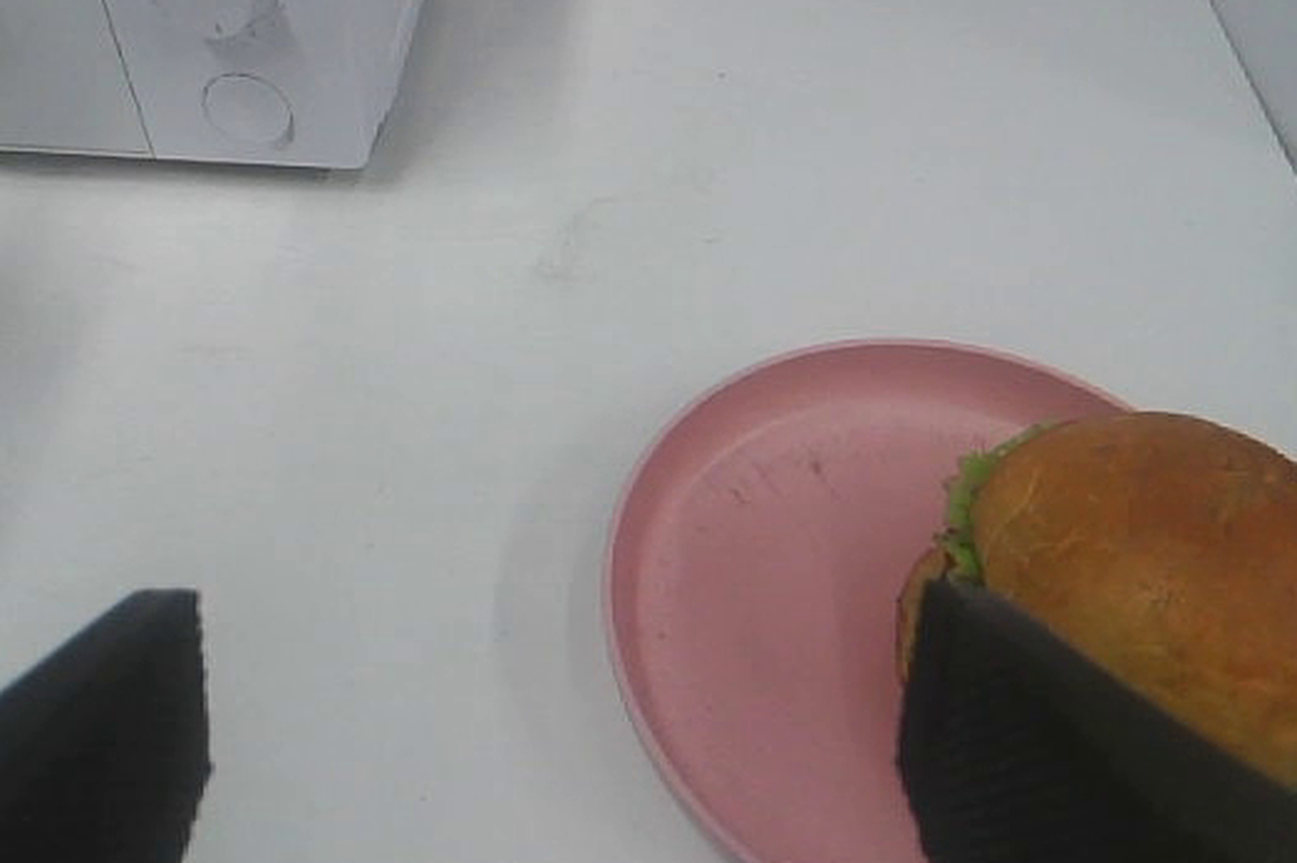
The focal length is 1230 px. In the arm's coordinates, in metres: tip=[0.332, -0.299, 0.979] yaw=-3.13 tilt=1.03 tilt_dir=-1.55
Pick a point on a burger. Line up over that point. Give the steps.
Burger: at (1161, 556)
Spot straight below the gripper: below the image
Gap right in the image ≈ 0.147 m
Gap up in the image ≈ 0.094 m
Image right, in the arm's axes = (cos(yaw), sin(yaw)) = (cos(-3.13), sin(-3.13)) = (-1.000, -0.012)
Image up, in the arm's axes = (-sin(yaw), cos(yaw)) = (0.012, -1.000)
Move = gap right × image right + gap up × image up = 0.147 × (-1.000, -0.012) + 0.094 × (0.012, -1.000) = (-0.146, -0.096) m
Goal = tip + move = (0.332, -0.299) + (-0.146, -0.096) = (0.186, -0.395) m
Length of the move = √((-0.146)² + (-0.096)²) = 0.175 m
Lined up before the move (within 0.02 m)? 0.175 ≥ 0.02, so no
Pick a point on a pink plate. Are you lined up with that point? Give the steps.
Pink plate: at (752, 603)
Spot straight below the gripper: below the image
Gap right in the image ≈ 0.068 m
Gap up in the image ≈ 0.133 m
Image right, in the arm's axes = (cos(yaw), sin(yaw)) = (cos(-3.13), sin(-3.13)) = (-1.000, -0.012)
Image up, in the arm's axes = (-sin(yaw), cos(yaw)) = (0.012, -1.000)
Move = gap right × image right + gap up × image up = 0.068 × (-1.000, -0.012) + 0.133 × (0.012, -1.000) = (-0.066, -0.134) m
Goal = tip + move = (0.332, -0.299) + (-0.066, -0.134) = (0.266, -0.433) m
Length of the move = √((-0.066)² + (-0.134)²) = 0.149 m
Lined up (within 0.02 m)? 0.149 ≥ 0.02, so no
